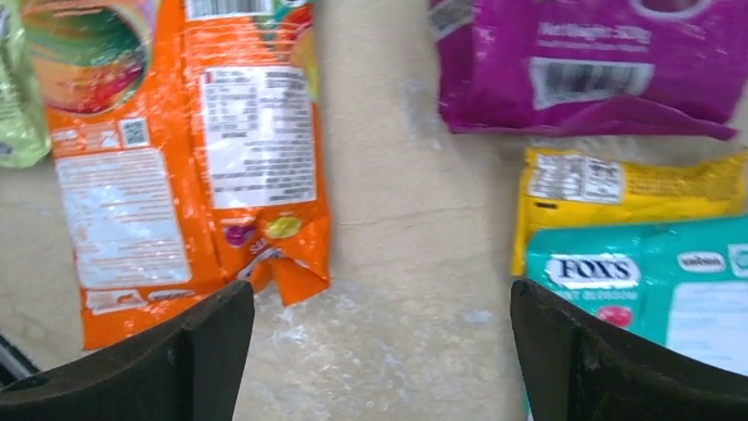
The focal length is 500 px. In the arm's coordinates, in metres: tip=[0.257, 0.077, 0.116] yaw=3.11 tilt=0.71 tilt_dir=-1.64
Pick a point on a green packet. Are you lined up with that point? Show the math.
Green packet: pixel (13, 138)
Spot straight below the gripper: (376, 229)
Offset right in the image ≈ -0.173 m
Offset up in the image ≈ 0.047 m
Image right, in the arm's axes = (cos(yaw), sin(yaw)) = (cos(3.11), sin(3.11)) = (-1.000, 0.032)
Image up, in the arm's axes = (-sin(yaw), cos(yaw)) = (-0.032, -1.000)
Move = offset right × image right + offset up × image up = -0.173 × (-1.000, 0.032) + 0.047 × (-0.032, -1.000) = (0.171, -0.053) m
Goal = tip + move = (0.257, 0.077) + (0.171, -0.053) = (0.428, 0.024) m
Length of the move = √(0.171² + (-0.053)²) = 0.179 m
Lined up (within 0.02 m)? 0.179 ≥ 0.02, so no
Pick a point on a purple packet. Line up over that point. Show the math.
Purple packet: pixel (556, 21)
Spot straight below the gripper: (376, 229)
Offset right in the image ≈ 0.070 m
Offset up in the image ≈ 0.090 m
Image right, in the arm's axes = (cos(yaw), sin(yaw)) = (cos(3.11), sin(3.11)) = (-1.000, 0.032)
Image up, in the arm's axes = (-sin(yaw), cos(yaw)) = (-0.032, -1.000)
Move = offset right × image right + offset up × image up = 0.070 × (-1.000, 0.032) + 0.090 × (-0.032, -1.000) = (-0.073, -0.088) m
Goal = tip + move = (0.257, 0.077) + (-0.073, -0.088) = (0.184, -0.011) m
Length of the move = √((-0.073)² + (-0.088)²) = 0.114 m
Lined up before the move (within 0.02 m)? 0.114 ≥ 0.02, so no
